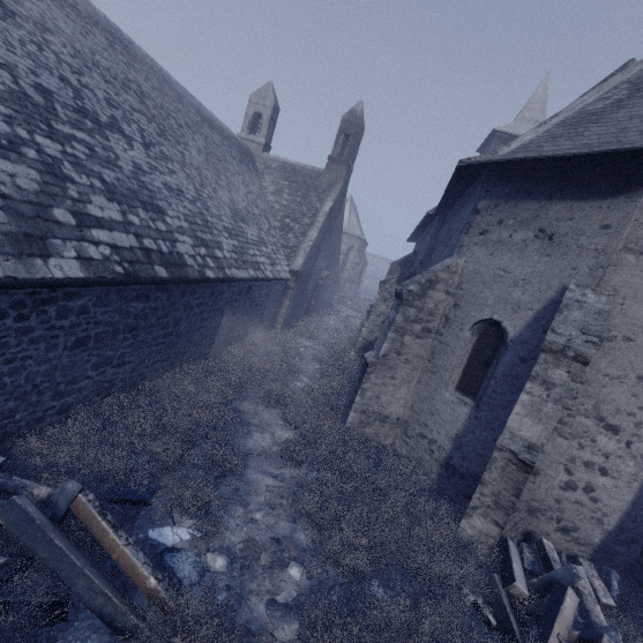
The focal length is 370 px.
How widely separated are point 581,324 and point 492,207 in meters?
3.65

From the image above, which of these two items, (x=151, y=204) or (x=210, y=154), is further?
(x=210, y=154)

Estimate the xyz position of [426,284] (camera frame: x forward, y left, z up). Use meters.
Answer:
(8.86, -2.48, 0.87)

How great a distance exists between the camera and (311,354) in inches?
632

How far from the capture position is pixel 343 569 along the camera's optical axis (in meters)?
5.32

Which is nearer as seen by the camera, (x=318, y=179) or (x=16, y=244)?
(x=16, y=244)

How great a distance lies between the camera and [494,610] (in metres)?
5.34

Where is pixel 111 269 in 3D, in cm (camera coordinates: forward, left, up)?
(597, 344, 85)

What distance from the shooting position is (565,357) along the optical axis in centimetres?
595

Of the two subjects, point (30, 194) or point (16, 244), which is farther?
point (30, 194)

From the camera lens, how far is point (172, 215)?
897 centimetres

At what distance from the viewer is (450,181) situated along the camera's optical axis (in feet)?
33.9

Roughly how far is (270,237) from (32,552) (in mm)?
14722

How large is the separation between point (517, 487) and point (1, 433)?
7.85 meters

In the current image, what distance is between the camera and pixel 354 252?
150 feet

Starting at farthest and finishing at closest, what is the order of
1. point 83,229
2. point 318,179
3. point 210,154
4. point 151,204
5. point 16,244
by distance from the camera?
point 318,179
point 210,154
point 151,204
point 83,229
point 16,244

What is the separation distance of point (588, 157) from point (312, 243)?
12.7 m

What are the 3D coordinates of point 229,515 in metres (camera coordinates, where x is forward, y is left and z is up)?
(5.63, 1.44, -3.02)

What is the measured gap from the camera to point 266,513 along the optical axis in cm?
593

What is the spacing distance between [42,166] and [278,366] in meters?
7.83

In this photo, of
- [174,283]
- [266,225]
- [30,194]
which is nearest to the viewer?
[30,194]

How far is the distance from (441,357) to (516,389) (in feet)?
6.44

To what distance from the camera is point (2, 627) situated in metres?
3.15
